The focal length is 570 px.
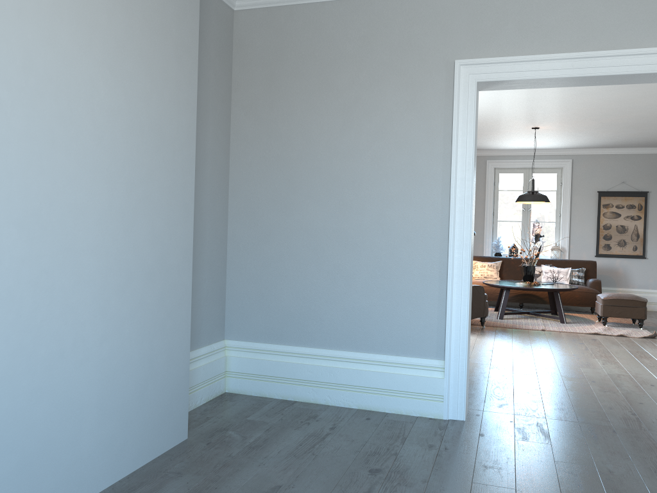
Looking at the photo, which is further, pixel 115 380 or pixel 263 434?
pixel 263 434

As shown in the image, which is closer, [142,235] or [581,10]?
[142,235]

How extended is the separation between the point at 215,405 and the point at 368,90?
224cm

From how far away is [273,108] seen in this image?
12.7 ft

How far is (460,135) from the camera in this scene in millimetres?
3478

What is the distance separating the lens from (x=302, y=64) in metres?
3.81

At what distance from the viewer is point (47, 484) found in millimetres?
2112

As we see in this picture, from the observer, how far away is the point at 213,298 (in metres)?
3.82

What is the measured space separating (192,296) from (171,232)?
841 millimetres

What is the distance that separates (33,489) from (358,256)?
2.22 meters

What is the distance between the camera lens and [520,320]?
7827 mm

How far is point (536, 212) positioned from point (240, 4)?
25.3 ft

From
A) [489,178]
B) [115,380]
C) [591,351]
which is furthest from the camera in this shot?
[489,178]

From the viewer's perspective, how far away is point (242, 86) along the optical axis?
155 inches

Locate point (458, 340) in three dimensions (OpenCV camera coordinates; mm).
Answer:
(796, 599, 3487)

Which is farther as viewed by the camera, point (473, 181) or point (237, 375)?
point (237, 375)

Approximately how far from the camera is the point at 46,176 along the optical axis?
206 centimetres

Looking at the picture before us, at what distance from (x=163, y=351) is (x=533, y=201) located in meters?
6.89

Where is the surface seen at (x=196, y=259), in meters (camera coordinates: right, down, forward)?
(-0.84, 0.11, 3.60)

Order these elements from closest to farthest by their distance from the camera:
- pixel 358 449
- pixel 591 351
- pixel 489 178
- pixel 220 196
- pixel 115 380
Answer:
pixel 115 380 → pixel 358 449 → pixel 220 196 → pixel 591 351 → pixel 489 178

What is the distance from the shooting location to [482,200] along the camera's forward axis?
34.2 ft

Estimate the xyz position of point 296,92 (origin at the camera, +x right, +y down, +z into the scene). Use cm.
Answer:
(-22, -101, 383)

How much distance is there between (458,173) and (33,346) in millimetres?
2480
